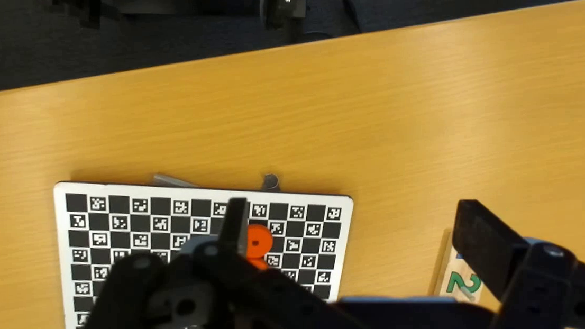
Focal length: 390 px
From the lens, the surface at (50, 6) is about 35.6cm away.
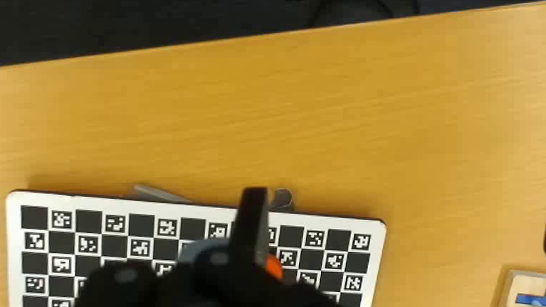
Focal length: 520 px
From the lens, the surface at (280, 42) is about 41.0cm away.
